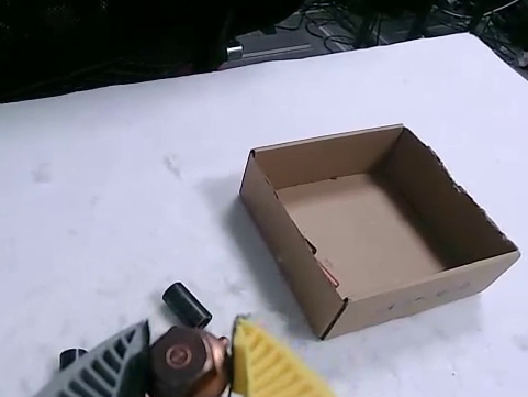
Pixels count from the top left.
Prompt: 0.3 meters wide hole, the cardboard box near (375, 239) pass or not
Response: Yes.

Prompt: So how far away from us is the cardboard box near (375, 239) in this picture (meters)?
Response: Maybe 0.409 meters.

